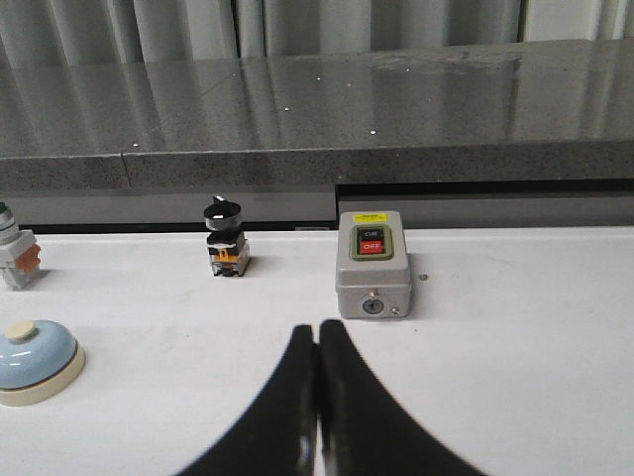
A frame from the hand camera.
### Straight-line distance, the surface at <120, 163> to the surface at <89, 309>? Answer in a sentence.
I'd say 160 mm.

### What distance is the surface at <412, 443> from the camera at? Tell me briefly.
Depth: 67 mm.

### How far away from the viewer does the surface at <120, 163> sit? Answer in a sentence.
The camera is 515 mm from the surface at <120, 163>.

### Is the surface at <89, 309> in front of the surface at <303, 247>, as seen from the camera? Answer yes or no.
Yes

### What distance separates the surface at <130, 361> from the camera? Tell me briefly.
Maybe 375 mm.

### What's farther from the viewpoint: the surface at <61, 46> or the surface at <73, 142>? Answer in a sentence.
That would be the surface at <61, 46>.

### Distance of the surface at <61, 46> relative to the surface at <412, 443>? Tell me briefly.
approx 1288 mm

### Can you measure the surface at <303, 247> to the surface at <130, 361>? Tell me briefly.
Best guess: 202 mm.

